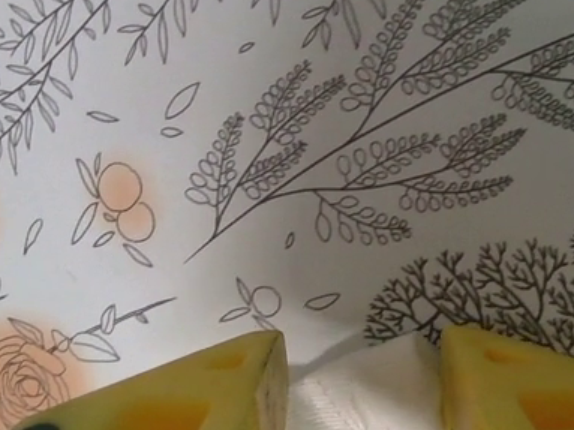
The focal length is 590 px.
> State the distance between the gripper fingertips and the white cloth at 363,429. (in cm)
It's 1.4 cm.
